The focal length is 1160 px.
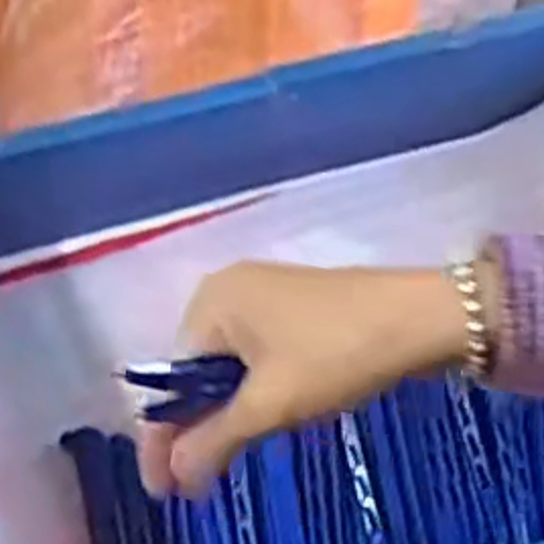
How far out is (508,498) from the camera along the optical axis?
1.722 feet

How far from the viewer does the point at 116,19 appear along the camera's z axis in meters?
0.809

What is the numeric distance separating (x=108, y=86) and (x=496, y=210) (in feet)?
1.037

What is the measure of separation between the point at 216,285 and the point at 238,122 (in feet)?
0.688

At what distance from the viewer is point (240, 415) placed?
40.0cm

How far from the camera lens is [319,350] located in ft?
1.287

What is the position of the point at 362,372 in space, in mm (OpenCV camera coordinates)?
(30, 34, 389)

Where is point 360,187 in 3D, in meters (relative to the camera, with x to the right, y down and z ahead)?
(0.048, -0.045, 0.638)

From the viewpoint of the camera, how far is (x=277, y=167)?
2.040 feet

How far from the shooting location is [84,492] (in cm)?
54.0

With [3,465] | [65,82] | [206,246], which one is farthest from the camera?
[65,82]

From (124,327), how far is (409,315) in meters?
0.229

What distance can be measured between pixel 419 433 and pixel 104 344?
0.532 ft

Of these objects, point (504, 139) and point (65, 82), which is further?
point (65, 82)

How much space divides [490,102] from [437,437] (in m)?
0.201

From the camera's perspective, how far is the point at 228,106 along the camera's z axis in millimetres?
584

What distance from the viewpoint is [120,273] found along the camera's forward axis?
0.593 meters

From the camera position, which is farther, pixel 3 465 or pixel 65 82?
pixel 65 82

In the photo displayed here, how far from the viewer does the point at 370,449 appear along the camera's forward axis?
1.735ft

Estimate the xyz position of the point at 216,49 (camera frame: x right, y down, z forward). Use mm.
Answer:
(-42, -164, 882)

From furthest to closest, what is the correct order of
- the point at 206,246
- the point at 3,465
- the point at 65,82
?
1. the point at 65,82
2. the point at 206,246
3. the point at 3,465

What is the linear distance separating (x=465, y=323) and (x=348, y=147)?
26.8cm
